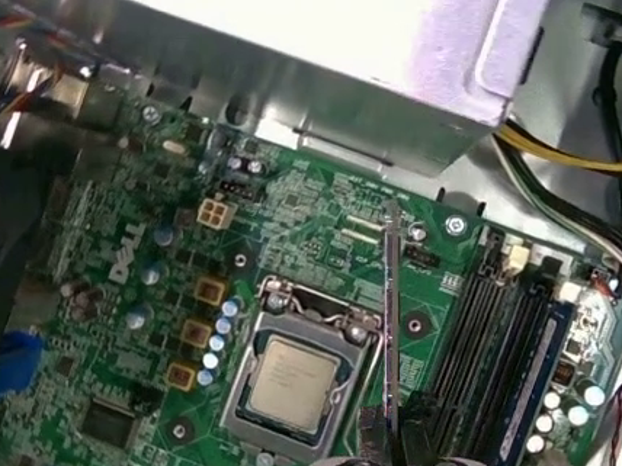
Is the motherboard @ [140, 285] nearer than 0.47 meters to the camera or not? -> yes
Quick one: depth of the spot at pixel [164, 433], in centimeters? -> about 24.7 centimeters
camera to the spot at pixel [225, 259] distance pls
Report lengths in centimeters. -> about 24.1 centimeters
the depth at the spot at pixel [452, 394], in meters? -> about 0.225 meters
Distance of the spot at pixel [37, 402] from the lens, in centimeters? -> about 25.4 centimeters
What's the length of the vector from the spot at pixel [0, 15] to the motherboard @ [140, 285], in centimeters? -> about 11.6 centimeters
